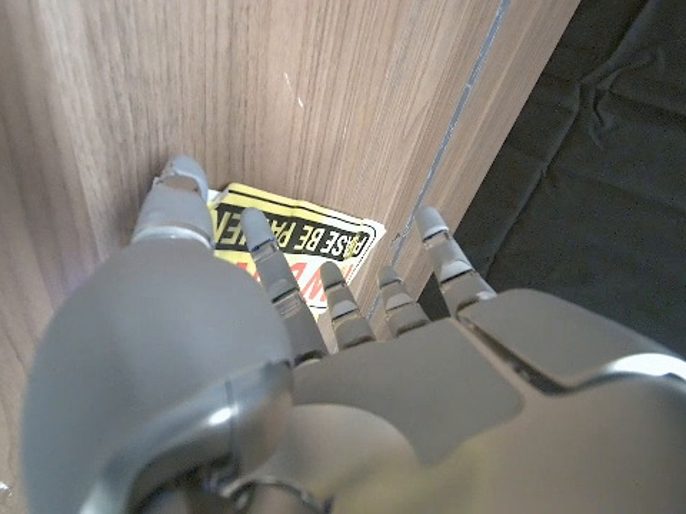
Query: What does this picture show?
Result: It shows a robotic hand, viewed from its wrist, with its fingers over a colourful printed label on a wood-patterned surface.
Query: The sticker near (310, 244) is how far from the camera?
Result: About 277 mm.
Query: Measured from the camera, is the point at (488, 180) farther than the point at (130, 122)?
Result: Yes.
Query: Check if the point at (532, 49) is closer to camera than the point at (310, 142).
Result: No.
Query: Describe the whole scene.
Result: A grey robotic hand with jointed fingers reaches over a wood-grain surface. Beneath its fingers is a yellow, black, white and red printed sticker or label, seen upside down. Dark, creased fabric lies beyond the edge of the wood on the right.
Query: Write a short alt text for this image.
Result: A grey robot hand over a printed yellow and black label on a wood-grain surface.
